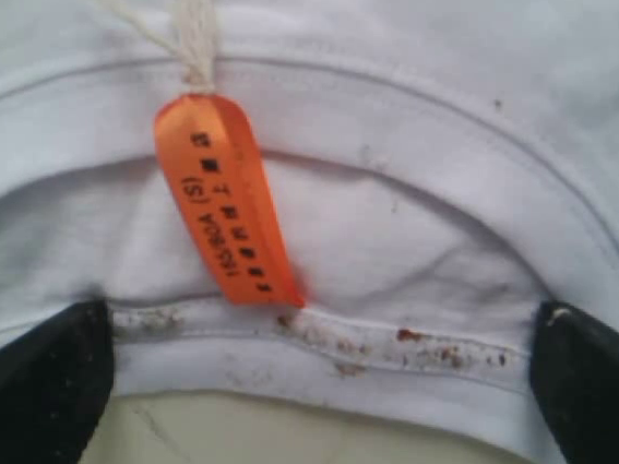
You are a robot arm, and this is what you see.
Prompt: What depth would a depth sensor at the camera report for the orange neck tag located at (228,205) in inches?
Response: 3.8

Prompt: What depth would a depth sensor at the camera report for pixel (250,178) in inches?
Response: 3.8

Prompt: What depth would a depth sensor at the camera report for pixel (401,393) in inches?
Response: 5.1

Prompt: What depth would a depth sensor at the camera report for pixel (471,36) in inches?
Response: 4.0

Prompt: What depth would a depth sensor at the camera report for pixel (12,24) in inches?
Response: 4.0

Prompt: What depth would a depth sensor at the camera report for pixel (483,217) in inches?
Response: 4.3

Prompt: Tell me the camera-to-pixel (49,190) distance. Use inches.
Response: 4.5

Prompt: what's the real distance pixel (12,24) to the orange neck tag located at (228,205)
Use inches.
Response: 2.1

